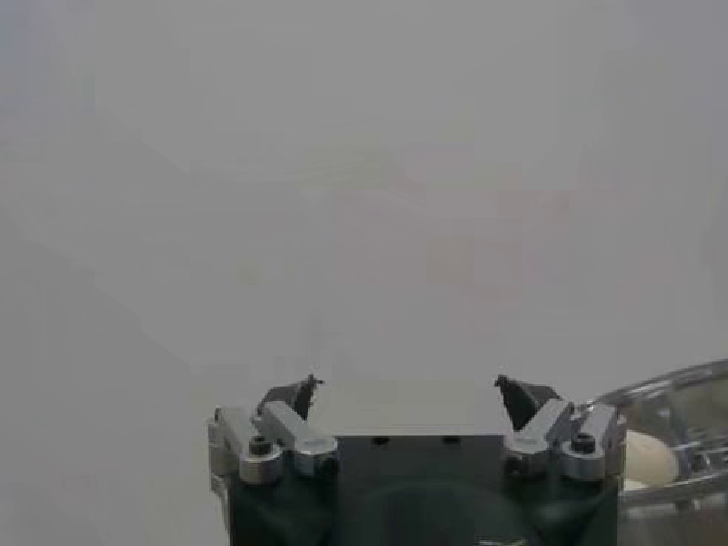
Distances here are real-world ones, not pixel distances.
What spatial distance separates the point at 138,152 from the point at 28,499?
1.489ft

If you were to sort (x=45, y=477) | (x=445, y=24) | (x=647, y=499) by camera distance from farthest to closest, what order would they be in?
1. (x=445, y=24)
2. (x=45, y=477)
3. (x=647, y=499)

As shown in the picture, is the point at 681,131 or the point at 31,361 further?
the point at 681,131

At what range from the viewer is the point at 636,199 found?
2.535 ft

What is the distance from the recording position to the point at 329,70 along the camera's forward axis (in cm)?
71.7

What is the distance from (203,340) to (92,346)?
0.138m

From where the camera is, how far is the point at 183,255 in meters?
0.659

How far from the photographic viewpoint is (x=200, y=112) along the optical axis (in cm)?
68.4

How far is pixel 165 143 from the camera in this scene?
671 millimetres

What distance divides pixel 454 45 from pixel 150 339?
2.027 ft

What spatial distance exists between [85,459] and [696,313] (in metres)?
0.902

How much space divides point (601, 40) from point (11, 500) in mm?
1083

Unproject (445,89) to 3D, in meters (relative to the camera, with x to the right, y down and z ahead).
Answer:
(0.125, -0.280, 0.742)

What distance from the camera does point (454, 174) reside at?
727 mm

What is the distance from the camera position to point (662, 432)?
0.487 metres

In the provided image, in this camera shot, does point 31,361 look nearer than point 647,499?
No

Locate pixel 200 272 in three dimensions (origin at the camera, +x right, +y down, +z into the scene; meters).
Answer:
(-0.217, -0.001, 0.659)

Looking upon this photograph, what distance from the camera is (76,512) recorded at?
0.606 m

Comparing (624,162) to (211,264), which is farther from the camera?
(624,162)

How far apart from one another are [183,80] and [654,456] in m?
0.726

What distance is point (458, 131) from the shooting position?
0.737m

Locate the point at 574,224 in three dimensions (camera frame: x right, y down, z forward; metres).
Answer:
(0.329, -0.075, 0.748)

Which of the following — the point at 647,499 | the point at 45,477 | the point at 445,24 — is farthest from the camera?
the point at 445,24
